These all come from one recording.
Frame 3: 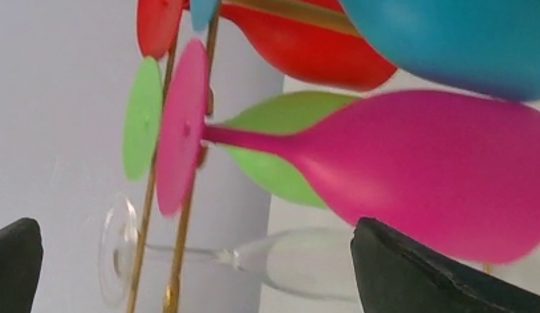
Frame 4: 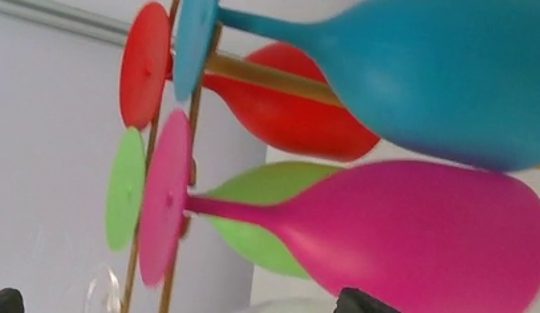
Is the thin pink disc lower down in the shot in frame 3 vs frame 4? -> No.
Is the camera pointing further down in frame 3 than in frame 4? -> Yes.
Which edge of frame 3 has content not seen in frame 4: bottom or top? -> Bottom.
